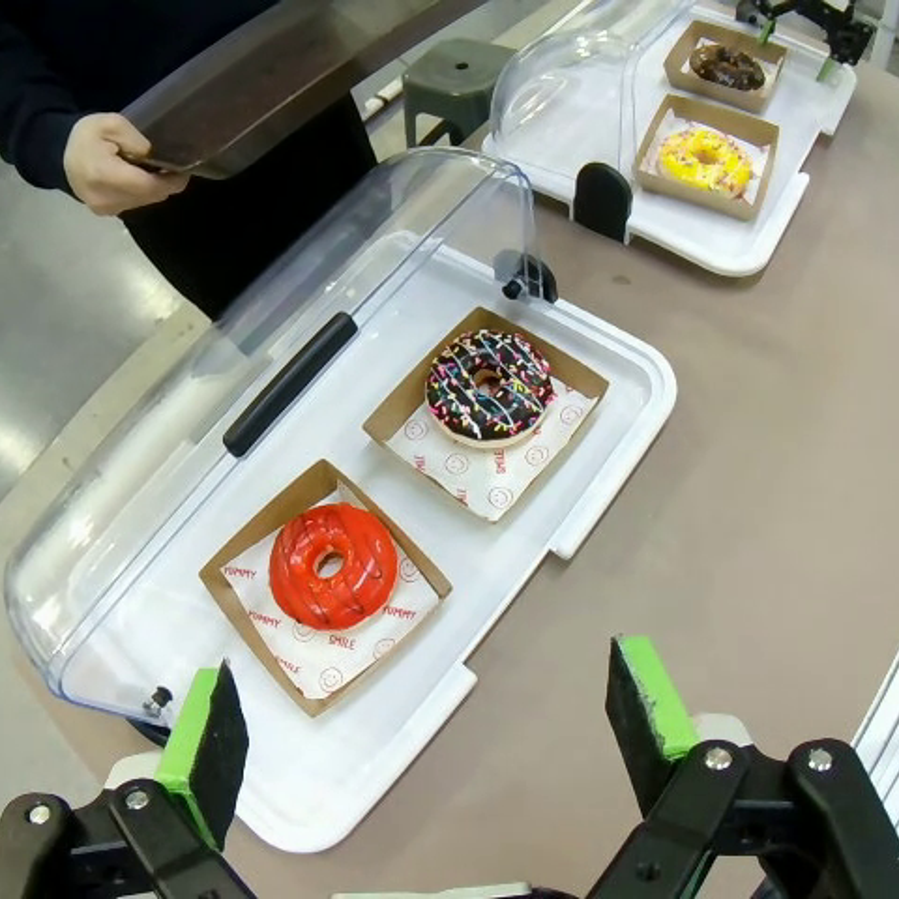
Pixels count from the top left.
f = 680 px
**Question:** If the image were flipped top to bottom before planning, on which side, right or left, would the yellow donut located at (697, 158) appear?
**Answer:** Right

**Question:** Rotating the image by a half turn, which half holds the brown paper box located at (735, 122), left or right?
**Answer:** Left

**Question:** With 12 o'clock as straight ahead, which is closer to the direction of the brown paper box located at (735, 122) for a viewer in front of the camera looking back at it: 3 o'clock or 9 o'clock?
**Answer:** 9 o'clock

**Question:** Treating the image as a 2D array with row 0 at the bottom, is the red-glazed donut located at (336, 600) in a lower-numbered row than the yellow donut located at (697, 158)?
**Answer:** Yes

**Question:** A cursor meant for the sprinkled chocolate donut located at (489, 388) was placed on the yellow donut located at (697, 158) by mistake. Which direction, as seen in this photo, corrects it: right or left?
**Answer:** Left

